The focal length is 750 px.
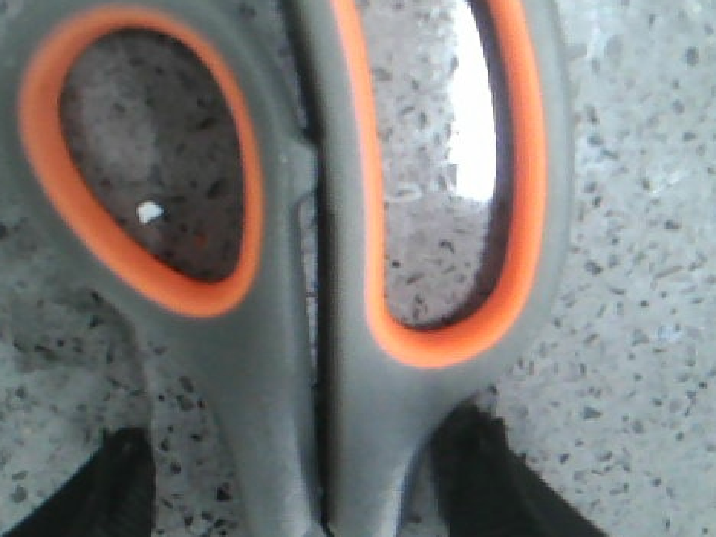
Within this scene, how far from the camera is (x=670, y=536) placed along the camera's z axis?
0.432 feet

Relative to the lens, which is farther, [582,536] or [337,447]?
[337,447]

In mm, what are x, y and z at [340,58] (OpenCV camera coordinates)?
(-2, -28, 102)

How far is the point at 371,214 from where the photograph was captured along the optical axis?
106 millimetres

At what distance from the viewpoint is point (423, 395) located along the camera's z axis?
11.2 centimetres

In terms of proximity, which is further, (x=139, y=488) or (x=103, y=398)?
(x=103, y=398)

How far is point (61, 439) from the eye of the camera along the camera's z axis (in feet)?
0.404

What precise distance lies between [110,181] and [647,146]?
0.264 ft

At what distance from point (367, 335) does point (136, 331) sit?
3.8cm

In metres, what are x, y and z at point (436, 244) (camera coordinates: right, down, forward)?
(0.012, -0.004, 0.118)

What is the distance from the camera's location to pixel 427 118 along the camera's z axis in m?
0.113

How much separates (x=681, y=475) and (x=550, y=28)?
7.6 centimetres

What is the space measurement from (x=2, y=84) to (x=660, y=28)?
0.304ft

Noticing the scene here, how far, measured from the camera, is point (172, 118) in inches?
4.40

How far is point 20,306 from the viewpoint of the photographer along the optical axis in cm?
11.7

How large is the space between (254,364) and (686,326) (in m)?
0.068

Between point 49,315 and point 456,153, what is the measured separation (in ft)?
0.226

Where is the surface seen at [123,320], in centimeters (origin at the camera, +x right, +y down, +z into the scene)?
(-3.8, 0.8, 11.9)

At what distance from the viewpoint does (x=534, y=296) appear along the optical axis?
0.109m

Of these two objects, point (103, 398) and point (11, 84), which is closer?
point (11, 84)

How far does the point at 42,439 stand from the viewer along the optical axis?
0.404ft
